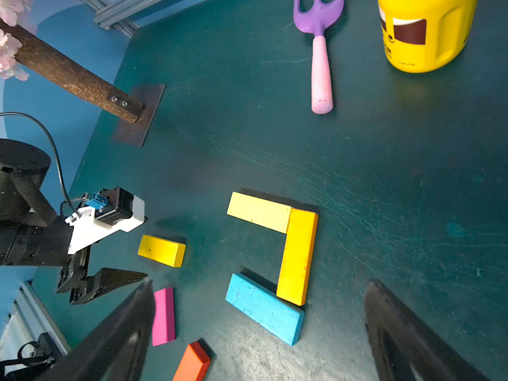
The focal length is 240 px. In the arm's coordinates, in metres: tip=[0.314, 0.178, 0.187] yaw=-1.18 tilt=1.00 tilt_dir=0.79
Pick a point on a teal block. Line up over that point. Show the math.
Teal block: pixel (279, 315)
Going straight down, the gripper lands at: (348, 293)
Gap right in the image ≈ -0.069 m
Gap up in the image ≈ -0.021 m
Image right, in the arm's axes = (cos(yaw), sin(yaw)) = (cos(-1.18), sin(-1.18)) = (0.381, -0.925)
Image up, in the arm's axes = (-sin(yaw), cos(yaw)) = (0.925, 0.381)
Move = gap right * image right + gap up * image up = -0.069 * (0.381, -0.925) + (-0.021) * (0.925, 0.381) = (-0.046, 0.056) m
New position = tip + move = (0.314, 0.178) + (-0.046, 0.056) = (0.268, 0.234) m
Distance to move = sqrt((-0.046)^2 + 0.056^2) = 0.072 m
Lined up already (within 0.02 m)? 0.072 >= 0.02, so no
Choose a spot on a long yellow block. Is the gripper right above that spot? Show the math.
Long yellow block: pixel (163, 250)
Going straight down, the gripper lands at: (348, 293)
Gap right in the image ≈ -0.262 m
Gap up in the image ≈ 0.049 m
Image right, in the arm's axes = (cos(yaw), sin(yaw)) = (cos(-1.18), sin(-1.18)) = (0.381, -0.925)
Image up, in the arm's axes = (-sin(yaw), cos(yaw)) = (0.925, 0.381)
Move = gap right * image right + gap up * image up = -0.262 * (0.381, -0.925) + 0.049 * (0.925, 0.381) = (-0.054, 0.261) m
New position = tip + move = (0.314, 0.178) + (-0.054, 0.261) = (0.260, 0.439) m
Distance to move = sqrt((-0.054)^2 + 0.261^2) = 0.267 m
Lined up (within 0.02 m)? 0.267 >= 0.02, so no
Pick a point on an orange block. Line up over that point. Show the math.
Orange block: pixel (194, 366)
Going straight down, the gripper lands at: (348, 293)
Gap right in the image ≈ -0.183 m
Gap up in the image ≈ -0.076 m
Image right, in the arm's axes = (cos(yaw), sin(yaw)) = (cos(-1.18), sin(-1.18)) = (0.381, -0.925)
Image up, in the arm's axes = (-sin(yaw), cos(yaw)) = (0.925, 0.381)
Move = gap right * image right + gap up * image up = -0.183 * (0.381, -0.925) + (-0.076) * (0.925, 0.381) = (-0.140, 0.140) m
New position = tip + move = (0.314, 0.178) + (-0.140, 0.140) = (0.174, 0.318) m
Distance to move = sqrt((-0.140)^2 + 0.140^2) = 0.198 m
Lined up already (within 0.02 m)? 0.198 >= 0.02, so no
